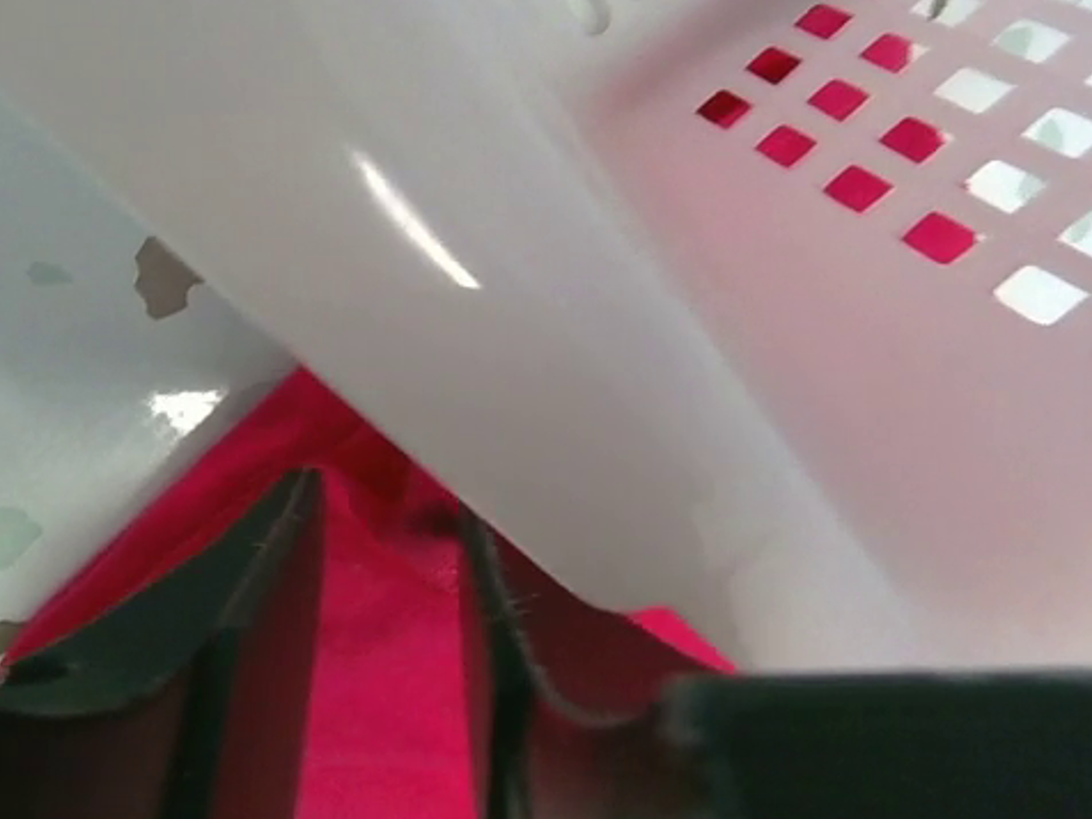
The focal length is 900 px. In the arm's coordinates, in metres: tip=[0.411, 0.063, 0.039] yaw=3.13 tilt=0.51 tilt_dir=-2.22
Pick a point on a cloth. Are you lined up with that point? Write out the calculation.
Cloth: at (388, 765)
Going straight down, the gripper lands at: (358, 433)
Offset right in the image ≈ 0.006 m
Offset up in the image ≈ -0.098 m
Image right, in the arm's axes = (cos(yaw), sin(yaw)) = (cos(3.13), sin(3.13)) = (-1.000, 0.012)
Image up, in the arm's axes = (-sin(yaw), cos(yaw)) = (-0.012, -1.000)
Move = offset right × image right + offset up × image up = 0.006 × (-1.000, 0.012) + (-0.098) × (-0.012, -1.000) = (-0.005, 0.098) m
Goal = tip + move = (0.411, 0.063) + (-0.005, 0.098) = (0.406, 0.161) m
Length of the move = √((-0.005)² + 0.098²) = 0.098 m
Lined up (within 0.02 m)? 0.098 ≥ 0.02, so no
